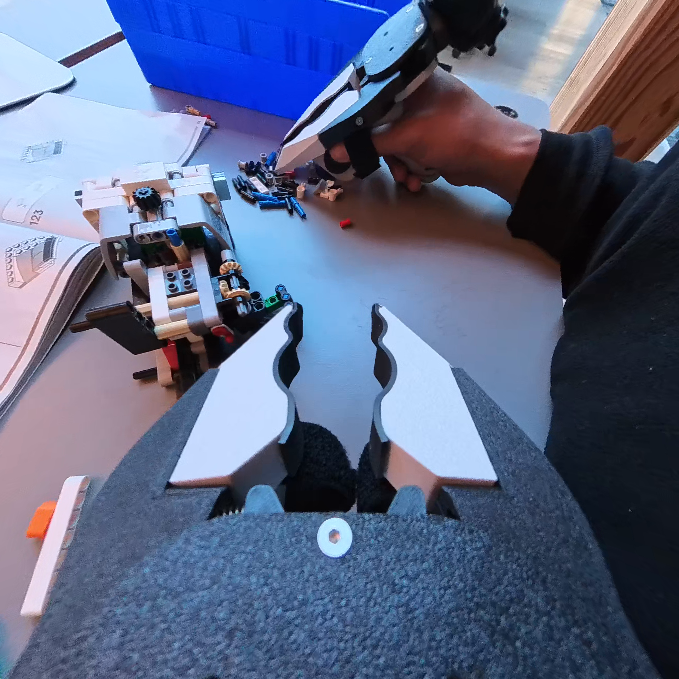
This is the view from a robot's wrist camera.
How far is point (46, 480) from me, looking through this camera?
151 millimeters

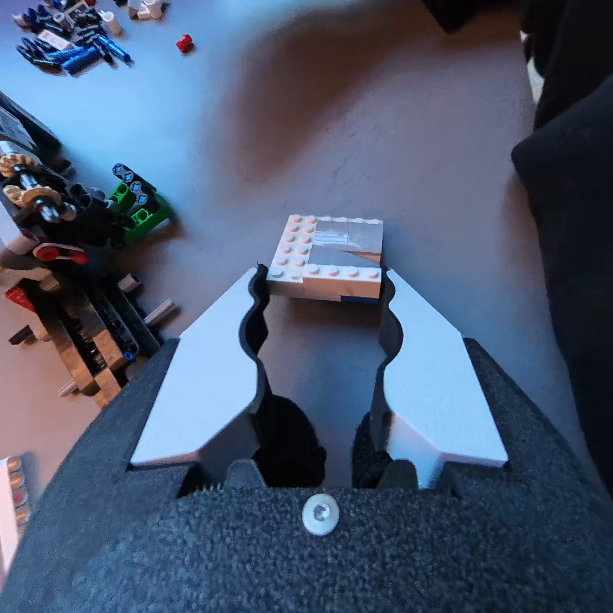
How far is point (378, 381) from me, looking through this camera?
81 millimeters

